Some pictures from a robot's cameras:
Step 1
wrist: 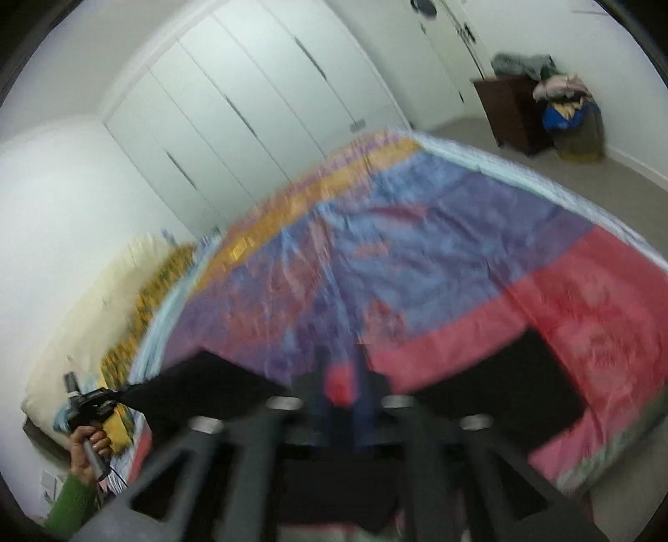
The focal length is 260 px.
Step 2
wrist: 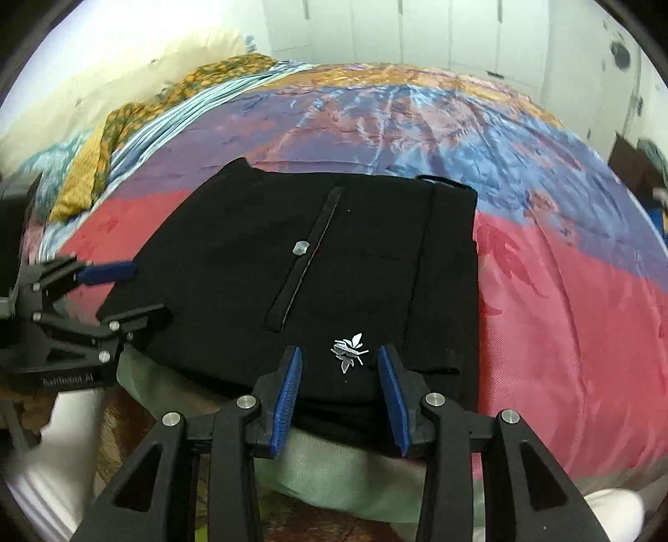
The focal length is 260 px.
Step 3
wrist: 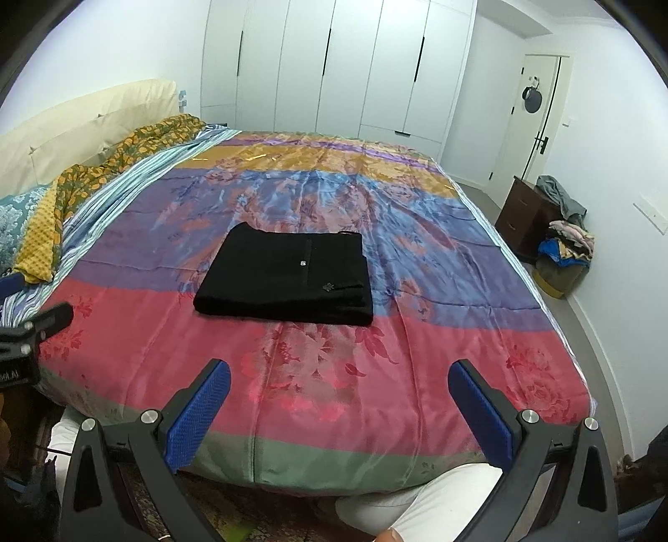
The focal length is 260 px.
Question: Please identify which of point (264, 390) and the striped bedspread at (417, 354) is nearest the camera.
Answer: point (264, 390)

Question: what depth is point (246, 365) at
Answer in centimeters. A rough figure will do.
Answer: about 35 centimetres

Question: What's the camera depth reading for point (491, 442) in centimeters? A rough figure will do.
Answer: about 7 centimetres

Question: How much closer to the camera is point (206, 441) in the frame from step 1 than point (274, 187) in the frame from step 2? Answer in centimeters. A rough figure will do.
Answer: 16 centimetres

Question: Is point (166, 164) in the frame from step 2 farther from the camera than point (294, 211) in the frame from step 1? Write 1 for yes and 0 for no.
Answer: 0

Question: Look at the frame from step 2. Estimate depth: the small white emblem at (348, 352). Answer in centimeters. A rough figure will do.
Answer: about 13 centimetres

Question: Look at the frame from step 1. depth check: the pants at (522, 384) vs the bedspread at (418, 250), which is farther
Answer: the bedspread

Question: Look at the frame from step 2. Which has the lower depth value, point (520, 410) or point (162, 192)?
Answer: point (520, 410)

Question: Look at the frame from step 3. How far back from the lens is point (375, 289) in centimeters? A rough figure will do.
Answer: about 51 centimetres

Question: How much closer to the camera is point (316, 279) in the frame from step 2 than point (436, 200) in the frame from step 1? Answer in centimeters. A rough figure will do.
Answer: 37 centimetres

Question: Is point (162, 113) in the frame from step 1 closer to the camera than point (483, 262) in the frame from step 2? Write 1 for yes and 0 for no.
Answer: 0

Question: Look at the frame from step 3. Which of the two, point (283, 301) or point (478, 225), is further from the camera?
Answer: point (478, 225)

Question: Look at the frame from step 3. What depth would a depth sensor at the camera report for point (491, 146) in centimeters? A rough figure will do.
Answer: about 229 centimetres

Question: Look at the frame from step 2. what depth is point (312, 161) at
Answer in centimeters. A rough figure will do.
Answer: about 34 centimetres

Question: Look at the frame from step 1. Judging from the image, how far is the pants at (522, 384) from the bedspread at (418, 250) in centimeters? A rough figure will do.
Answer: about 31 centimetres

